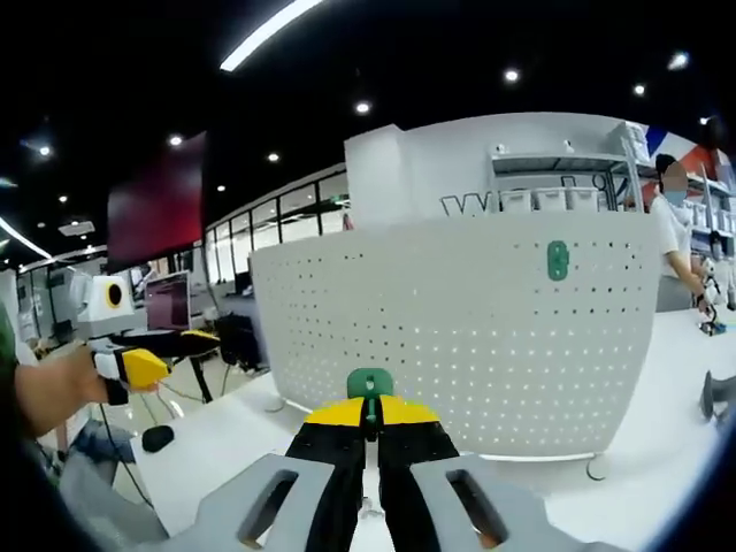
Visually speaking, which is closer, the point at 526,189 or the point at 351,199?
the point at 526,189

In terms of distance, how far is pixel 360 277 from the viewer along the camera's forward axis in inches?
13.75

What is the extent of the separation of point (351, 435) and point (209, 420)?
0.59 m

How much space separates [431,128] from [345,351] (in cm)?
293.2

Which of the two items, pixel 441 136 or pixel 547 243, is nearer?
pixel 547 243

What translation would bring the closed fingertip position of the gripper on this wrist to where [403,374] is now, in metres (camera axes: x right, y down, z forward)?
(0.035, 0.078, 0.215)

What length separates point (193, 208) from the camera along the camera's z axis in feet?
1.68

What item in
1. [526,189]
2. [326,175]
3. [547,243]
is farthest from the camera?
[326,175]

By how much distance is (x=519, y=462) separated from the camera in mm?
256

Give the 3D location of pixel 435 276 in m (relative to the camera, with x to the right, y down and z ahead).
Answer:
(0.078, -0.010, 0.294)

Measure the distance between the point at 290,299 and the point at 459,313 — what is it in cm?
30.1

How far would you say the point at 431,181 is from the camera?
8.351ft

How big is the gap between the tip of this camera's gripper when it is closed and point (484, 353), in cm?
20.1

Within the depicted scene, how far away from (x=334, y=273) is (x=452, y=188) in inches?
99.26

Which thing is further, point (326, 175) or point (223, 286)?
point (223, 286)

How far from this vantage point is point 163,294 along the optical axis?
2.127 ft

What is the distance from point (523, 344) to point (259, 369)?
2570 millimetres

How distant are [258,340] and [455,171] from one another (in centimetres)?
283.3

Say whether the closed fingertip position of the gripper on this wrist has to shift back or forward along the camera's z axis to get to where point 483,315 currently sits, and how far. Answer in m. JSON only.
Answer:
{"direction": "forward", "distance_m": 0.143}

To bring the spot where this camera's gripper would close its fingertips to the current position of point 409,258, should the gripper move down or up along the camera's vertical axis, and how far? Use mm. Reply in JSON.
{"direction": "up", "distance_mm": 89}

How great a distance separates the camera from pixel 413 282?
0.31 m

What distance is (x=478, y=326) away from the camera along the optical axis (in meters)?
0.28

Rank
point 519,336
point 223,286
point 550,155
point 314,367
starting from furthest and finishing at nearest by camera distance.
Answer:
point 223,286 > point 550,155 > point 314,367 > point 519,336

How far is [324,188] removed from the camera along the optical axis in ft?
12.48

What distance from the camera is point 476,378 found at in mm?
286

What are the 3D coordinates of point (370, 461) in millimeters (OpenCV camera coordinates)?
(-2, 299, 332)

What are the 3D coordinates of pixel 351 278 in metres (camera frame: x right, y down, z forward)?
(-0.030, -0.009, 0.358)
